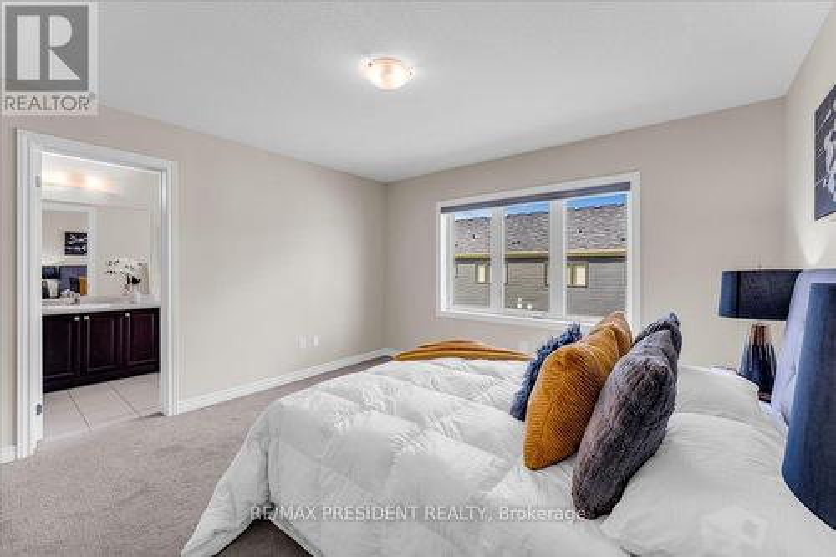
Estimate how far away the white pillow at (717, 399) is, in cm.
146.0
